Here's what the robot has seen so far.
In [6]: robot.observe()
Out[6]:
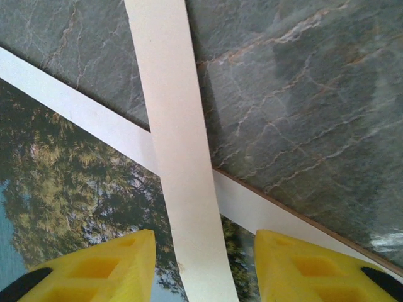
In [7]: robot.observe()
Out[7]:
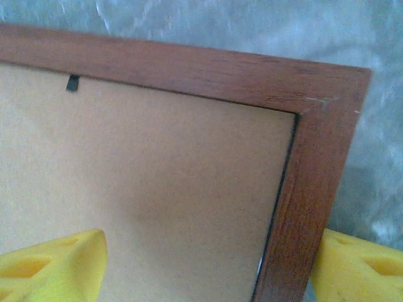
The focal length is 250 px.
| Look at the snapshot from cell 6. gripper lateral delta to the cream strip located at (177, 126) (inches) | 0.4 left |
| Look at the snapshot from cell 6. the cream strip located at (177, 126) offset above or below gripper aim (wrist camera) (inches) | 1.5 up |
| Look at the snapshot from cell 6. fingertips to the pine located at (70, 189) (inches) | 3.5 |
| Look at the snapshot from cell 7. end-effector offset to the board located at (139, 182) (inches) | 1.2 left, then 0.4 up, then 0.9 forward |
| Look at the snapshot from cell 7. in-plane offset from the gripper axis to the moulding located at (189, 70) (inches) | 0.2 left, then 2.3 up |
